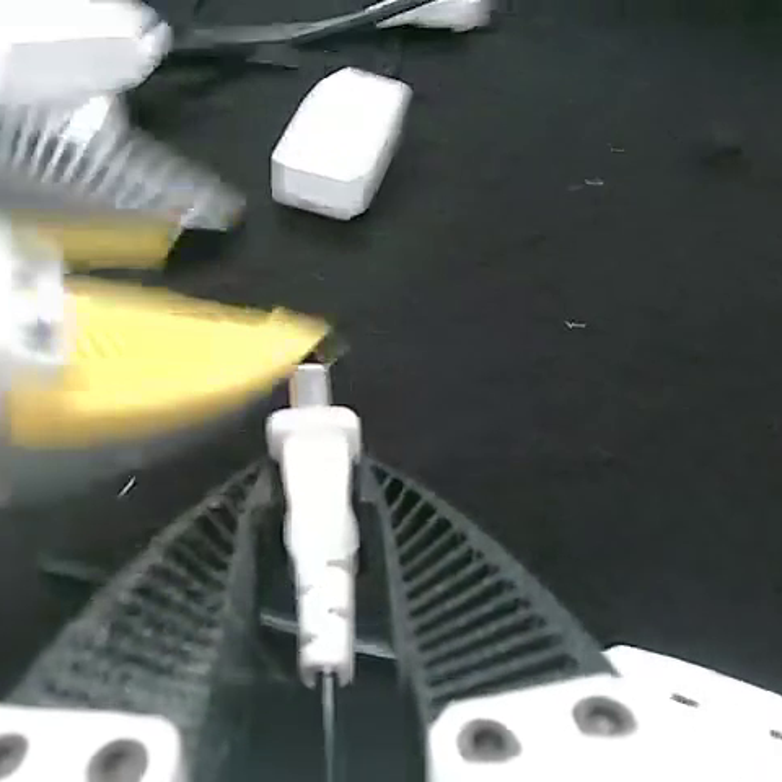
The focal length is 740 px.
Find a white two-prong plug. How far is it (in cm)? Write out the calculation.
Position in the image: (311, 491)
Opposite edges: (313, 365), (313, 686)
Span in the image = 686 - 365 = 321 px
True span ≈ 5.3 cm
Distance from the camera = focal length · true span / span in the image = 740 · 5.3 / 321 = 12.2 cm
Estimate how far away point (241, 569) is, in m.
0.102
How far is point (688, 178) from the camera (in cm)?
27.1
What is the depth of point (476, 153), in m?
0.270
